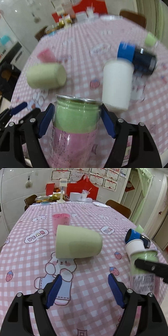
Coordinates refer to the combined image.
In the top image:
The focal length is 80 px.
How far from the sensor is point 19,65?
0.966 metres

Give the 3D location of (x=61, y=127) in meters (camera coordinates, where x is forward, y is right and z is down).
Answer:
(0.080, -0.025, 0.050)

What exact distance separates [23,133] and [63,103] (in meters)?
0.061

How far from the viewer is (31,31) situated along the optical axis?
0.880 m

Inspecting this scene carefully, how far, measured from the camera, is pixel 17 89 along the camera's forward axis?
0.957ft

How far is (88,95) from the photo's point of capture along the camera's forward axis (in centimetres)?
19.8

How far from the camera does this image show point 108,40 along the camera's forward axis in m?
0.309

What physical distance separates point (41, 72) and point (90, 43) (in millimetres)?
251

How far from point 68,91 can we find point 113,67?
0.444ft

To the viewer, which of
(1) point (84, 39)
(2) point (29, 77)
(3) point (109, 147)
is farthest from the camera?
(1) point (84, 39)

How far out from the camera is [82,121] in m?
0.080

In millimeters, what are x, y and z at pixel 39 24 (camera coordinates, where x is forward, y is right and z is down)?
(822, -647, -929)

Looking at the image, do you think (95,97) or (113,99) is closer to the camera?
(113,99)

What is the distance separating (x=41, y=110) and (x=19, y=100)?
0.513 feet

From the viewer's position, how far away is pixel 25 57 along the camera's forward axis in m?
1.111

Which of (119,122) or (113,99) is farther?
(113,99)

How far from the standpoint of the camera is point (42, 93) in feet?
0.785
